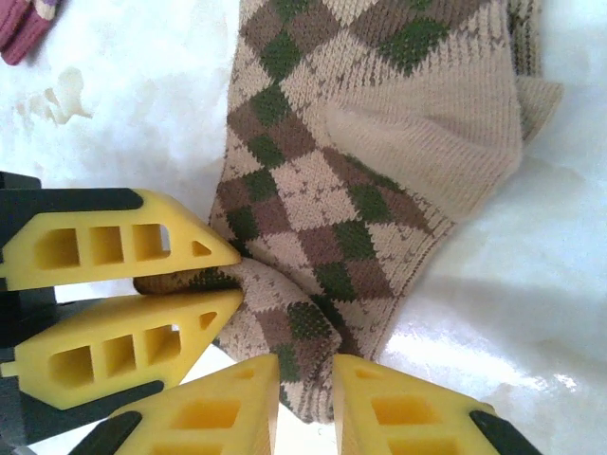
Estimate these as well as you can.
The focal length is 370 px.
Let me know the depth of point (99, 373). Roughly 104 millimeters from the viewpoint.
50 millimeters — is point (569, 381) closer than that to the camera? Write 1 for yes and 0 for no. 0
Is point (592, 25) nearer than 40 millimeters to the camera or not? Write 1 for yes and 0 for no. 0
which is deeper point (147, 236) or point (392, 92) That's point (147, 236).
